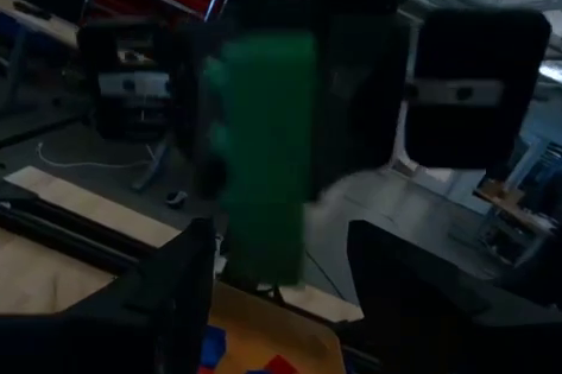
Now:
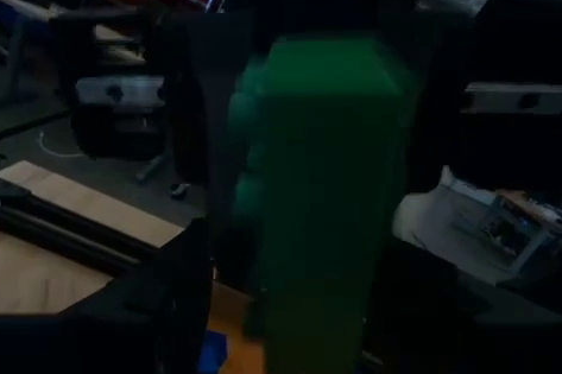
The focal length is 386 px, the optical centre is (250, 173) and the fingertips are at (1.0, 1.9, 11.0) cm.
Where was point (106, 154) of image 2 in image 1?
[119, 140]
